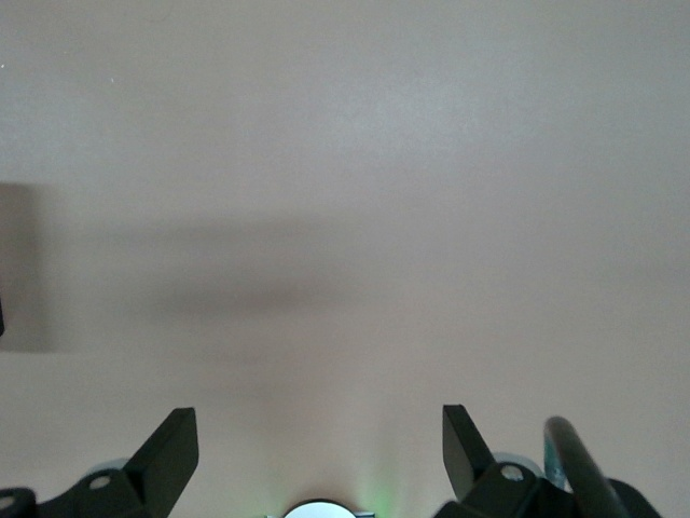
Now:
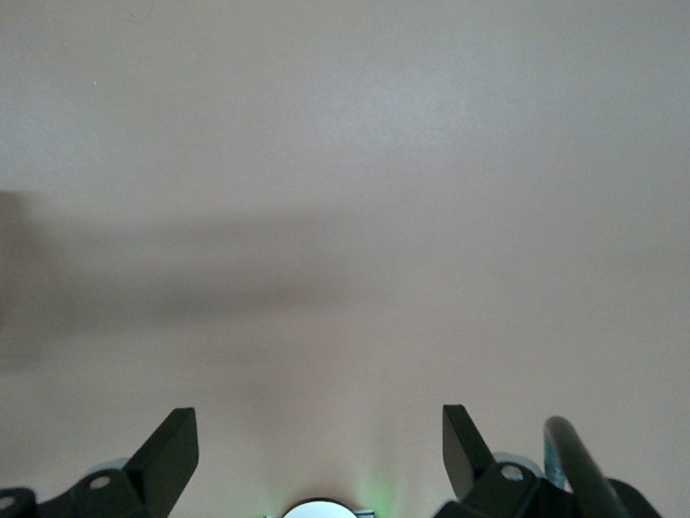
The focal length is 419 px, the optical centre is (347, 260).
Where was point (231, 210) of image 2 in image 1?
[242, 210]
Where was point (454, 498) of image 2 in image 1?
on the gripper
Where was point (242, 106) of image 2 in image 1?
[257, 107]
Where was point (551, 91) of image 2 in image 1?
[560, 101]
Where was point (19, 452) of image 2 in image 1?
[22, 446]
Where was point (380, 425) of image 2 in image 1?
[382, 427]
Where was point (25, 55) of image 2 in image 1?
[44, 51]
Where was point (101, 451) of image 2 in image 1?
[104, 447]
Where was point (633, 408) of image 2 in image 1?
[633, 415]
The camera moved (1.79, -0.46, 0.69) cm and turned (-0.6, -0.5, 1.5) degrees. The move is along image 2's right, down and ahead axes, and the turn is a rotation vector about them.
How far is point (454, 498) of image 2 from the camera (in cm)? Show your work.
Match in image 1: it moves with the camera, so can't triangulate
Estimated depth ≈ 69.6 cm
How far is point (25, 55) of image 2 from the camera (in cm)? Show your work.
Match in image 1: (44, 51)
Lens distortion: small
Without the rotation = (44, 51) rotated by (0.6, 0.5, -1.5) degrees = (43, 55)
Parallax in x = 43 - 25 = 18 px
Pixels from centre = 43 - 347 = -304 px
Depth = (focal length · move right - pixels from centre · move ahead) / parallax = (419 · 1.79 - (-304) · 0.69) / 18 = (750.01 - (-209.76)) / 18 = 959.77 / 18 = 53.3 cm
